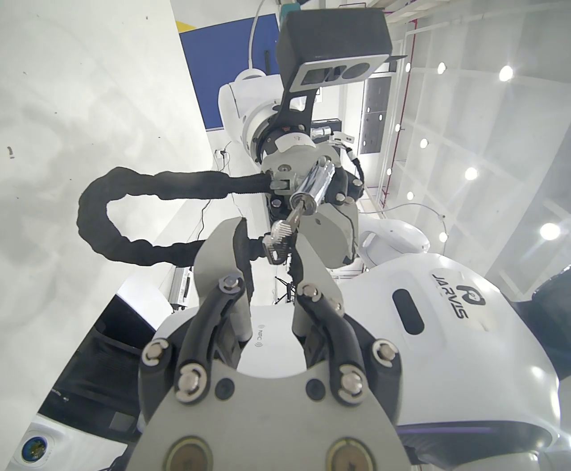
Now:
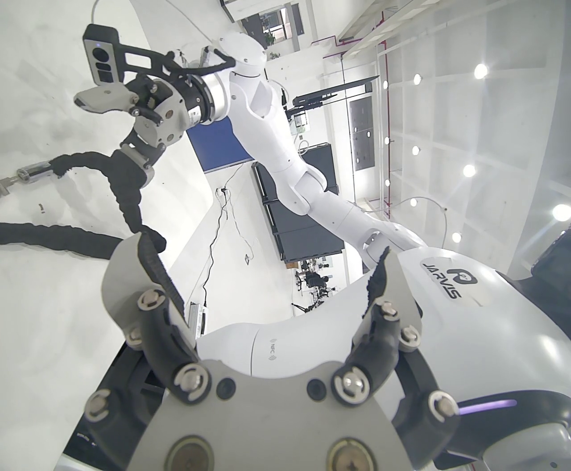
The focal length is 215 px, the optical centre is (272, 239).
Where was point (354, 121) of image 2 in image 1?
[369, 100]
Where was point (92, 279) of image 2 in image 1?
[68, 243]
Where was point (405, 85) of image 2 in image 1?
[428, 72]
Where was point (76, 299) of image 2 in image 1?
[48, 265]
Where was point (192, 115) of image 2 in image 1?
moved
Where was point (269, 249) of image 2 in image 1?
[261, 221]
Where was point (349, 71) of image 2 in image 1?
hidden
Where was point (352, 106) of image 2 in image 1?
[370, 84]
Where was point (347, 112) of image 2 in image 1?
[363, 89]
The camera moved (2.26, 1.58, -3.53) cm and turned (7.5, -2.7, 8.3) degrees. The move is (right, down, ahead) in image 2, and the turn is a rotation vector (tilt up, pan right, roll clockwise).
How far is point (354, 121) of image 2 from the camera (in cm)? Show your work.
Match in image 1: (369, 100)
Lens distortion: small
Corrected for the turn = (369, 100) rotated by (-7.5, 2.7, -8.3) degrees = (355, 123)
Parallax in y = 123 − 121 = 2 px, too small to triangulate
Depth by eye ≈ 597.8 cm
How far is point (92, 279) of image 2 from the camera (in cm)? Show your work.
Match in image 1: (68, 243)
Lens distortion: too large to triangulate
Depth by eye ≈ 28.4 cm
